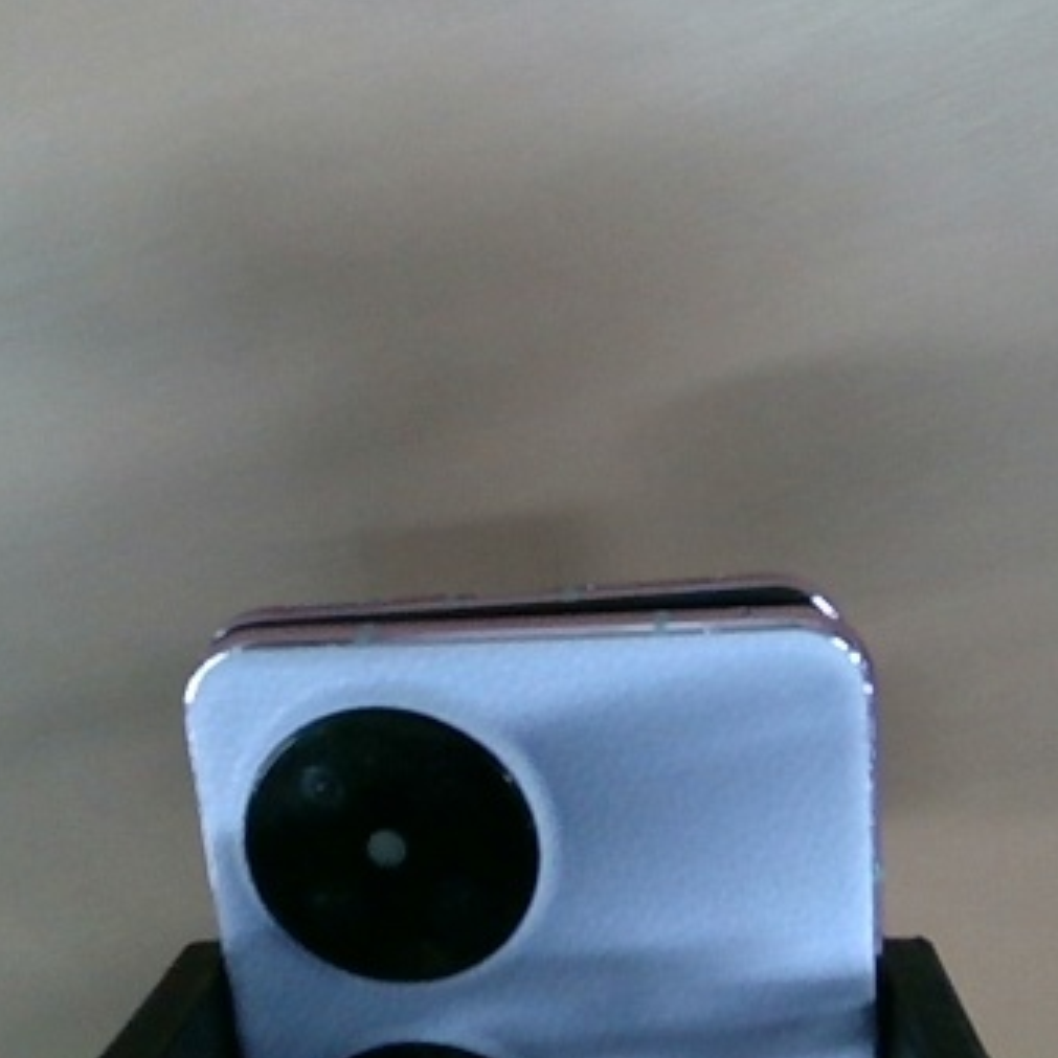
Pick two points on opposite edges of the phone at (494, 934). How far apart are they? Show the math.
Physical size ≈ 7.1 cm
Edge pixels: (225, 940), (877, 927)
Apparent size = √((877 - 225)² + (940 - 927)²) = 652 px
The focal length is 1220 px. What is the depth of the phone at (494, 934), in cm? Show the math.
Distance = focal length · physical size / apparent size = 1220 · 7.1 / 652 = 13.3 cm
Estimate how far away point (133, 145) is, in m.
0.191
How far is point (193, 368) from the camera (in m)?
0.202
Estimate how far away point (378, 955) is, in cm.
13.0
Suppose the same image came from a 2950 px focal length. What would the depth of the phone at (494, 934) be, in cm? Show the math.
Distance = focal length · physical size / apparent size = 2950 · 7.1 / 652 = 32.1 cm
